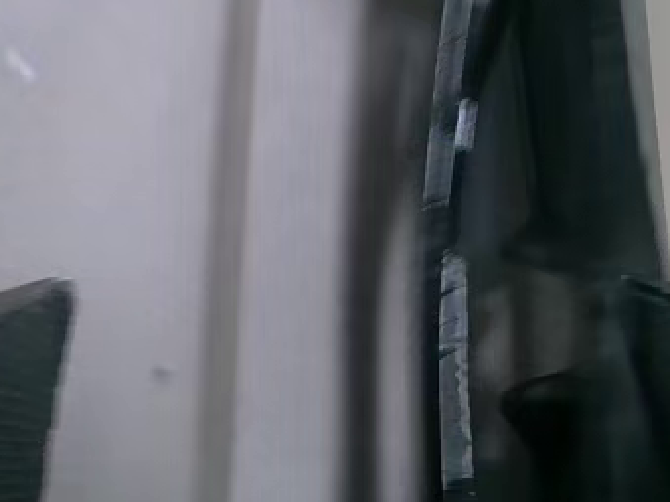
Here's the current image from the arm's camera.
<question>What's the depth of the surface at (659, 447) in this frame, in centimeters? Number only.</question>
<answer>9</answer>
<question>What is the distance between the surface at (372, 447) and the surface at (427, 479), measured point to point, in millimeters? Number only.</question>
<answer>8</answer>
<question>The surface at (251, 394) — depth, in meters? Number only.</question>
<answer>0.11</answer>
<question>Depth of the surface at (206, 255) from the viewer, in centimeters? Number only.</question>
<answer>13</answer>
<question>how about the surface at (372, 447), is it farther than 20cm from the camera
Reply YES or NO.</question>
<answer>NO.</answer>
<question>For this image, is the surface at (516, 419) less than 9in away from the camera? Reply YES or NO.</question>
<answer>YES.</answer>
